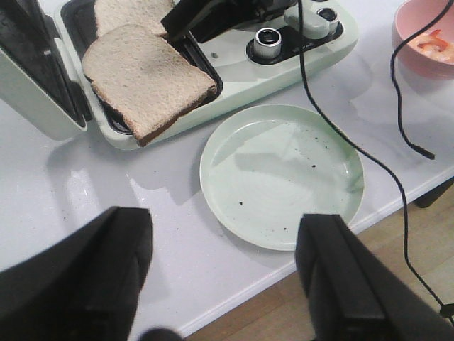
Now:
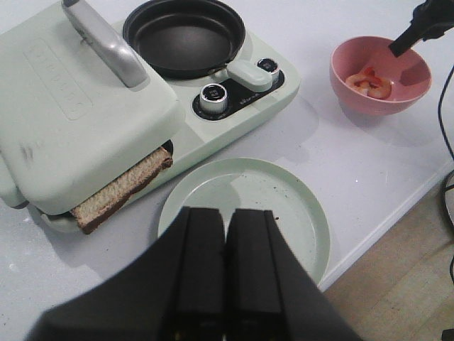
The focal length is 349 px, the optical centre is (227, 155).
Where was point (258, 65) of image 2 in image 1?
[317, 13]
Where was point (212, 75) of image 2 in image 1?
[269, 21]
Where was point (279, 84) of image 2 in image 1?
[336, 35]
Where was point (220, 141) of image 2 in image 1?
[269, 86]
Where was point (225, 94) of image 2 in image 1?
[279, 40]
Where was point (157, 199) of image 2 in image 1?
[203, 133]
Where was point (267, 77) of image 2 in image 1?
[324, 24]
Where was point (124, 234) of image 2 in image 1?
[170, 160]
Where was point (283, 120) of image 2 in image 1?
[335, 75]
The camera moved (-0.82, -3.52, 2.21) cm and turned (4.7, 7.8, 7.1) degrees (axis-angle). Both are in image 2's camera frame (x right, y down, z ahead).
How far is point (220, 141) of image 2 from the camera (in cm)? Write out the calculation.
Same point in image 1: (269, 86)
Lens distortion: small
With the camera's turn undone = (269, 86) rotated by (-4.7, -7.8, -7.1) degrees = (214, 114)
Parallax in y = 114 - 141 = -27 px
Pixels from centre = 114 - 155 = -41 px
Depth = (focal length * move down - pixels from centre * move ahead) / parallax = (349 * (-3.52) - (-41) * 2.21) / (-27) = (-1228.48 - (-90.61)) / (-27) = -1137.87 / (-27) = 42.1 cm
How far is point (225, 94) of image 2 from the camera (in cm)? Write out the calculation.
Same point in image 1: (279, 40)
Lens distortion: small
With the camera's turn undone = (279, 40) rotated by (-4.7, -7.8, -7.1) degrees = (218, 69)
Parallax in y = 69 - 94 = -25 px
Pixels from centre = 69 - 155 = -86 px
Depth = (focal length * move down - pixels from centre * move ahead) / parallax = (349 * (-3.52) - (-86) * 2.21) / (-25) = (-1228.48 - (-190.06)) / (-25) = -1038.42 / (-25) = 41.5 cm
